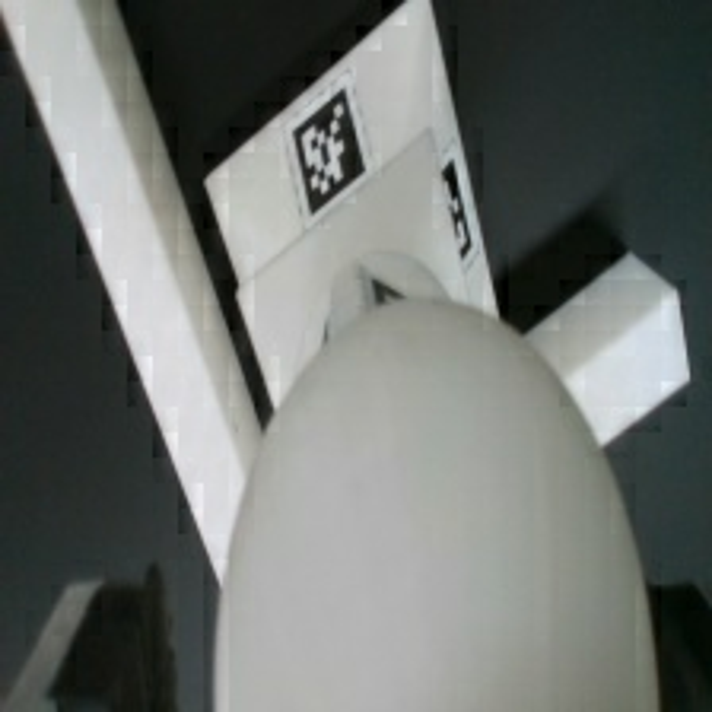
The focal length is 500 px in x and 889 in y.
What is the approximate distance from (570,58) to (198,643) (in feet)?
0.663

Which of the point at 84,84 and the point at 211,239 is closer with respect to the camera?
the point at 84,84

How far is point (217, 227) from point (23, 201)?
0.068 m

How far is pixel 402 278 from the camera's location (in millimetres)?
117

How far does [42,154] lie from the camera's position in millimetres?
178

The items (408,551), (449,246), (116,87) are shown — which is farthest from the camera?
(116,87)

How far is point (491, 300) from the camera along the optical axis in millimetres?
188

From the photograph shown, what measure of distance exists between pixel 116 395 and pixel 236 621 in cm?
15.7

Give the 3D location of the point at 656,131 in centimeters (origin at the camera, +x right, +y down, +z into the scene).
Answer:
(11.2, -4.6, 19.1)

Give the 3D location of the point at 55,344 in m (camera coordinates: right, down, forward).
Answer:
(-0.116, -0.001, 0.192)

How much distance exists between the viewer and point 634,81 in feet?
0.612

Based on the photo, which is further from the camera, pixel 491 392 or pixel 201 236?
pixel 201 236

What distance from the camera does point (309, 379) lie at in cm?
6.9

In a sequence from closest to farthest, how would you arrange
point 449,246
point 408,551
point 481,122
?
1. point 408,551
2. point 449,246
3. point 481,122

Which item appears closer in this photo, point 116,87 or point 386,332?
point 386,332

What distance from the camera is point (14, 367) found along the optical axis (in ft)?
0.633

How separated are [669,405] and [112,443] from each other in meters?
0.230

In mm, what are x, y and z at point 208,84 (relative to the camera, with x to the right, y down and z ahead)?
(-54, -53, 177)

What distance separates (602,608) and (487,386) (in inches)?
0.74

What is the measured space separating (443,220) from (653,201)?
0.380 ft

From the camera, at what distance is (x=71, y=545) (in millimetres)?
209

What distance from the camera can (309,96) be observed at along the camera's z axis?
0.173m

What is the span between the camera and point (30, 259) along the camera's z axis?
0.185 metres
